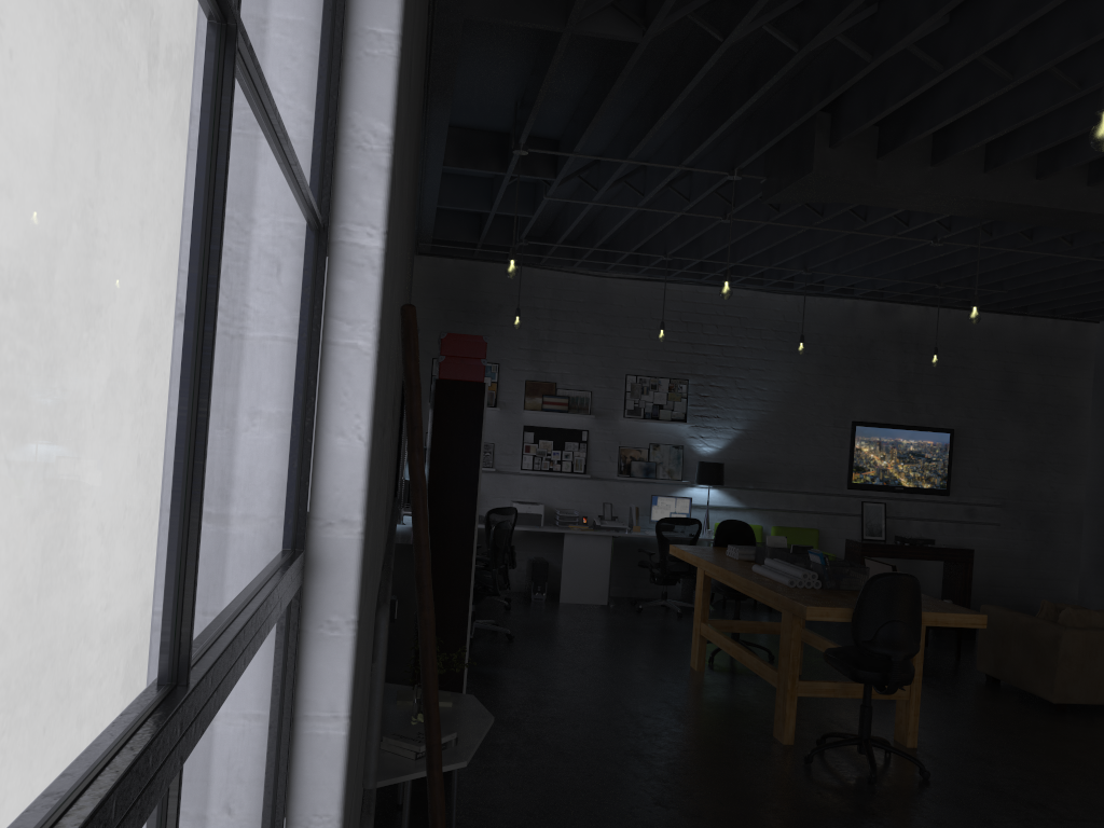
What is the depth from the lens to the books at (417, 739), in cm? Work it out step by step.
Opposite edges: (380, 742), (456, 741)
Real size across the view ≈ 29.5 cm
Size in the image = sqrt((456 - 380)^2 + (742 - 741)^2) = 76 px
Focal length ≈ 960 px
Depth = focal length * real size / size in the image = 960 * 29.5 / 76 = 372.6 cm
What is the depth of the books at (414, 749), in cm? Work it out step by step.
Opposite edges: (380, 745), (455, 745)
Real size across the view ≈ 29.3 cm
Size in the image = 455 - 380 = 75 px
Depth = focal length * real size / size in the image = 960 * 29.3 / 75 = 375.0 cm
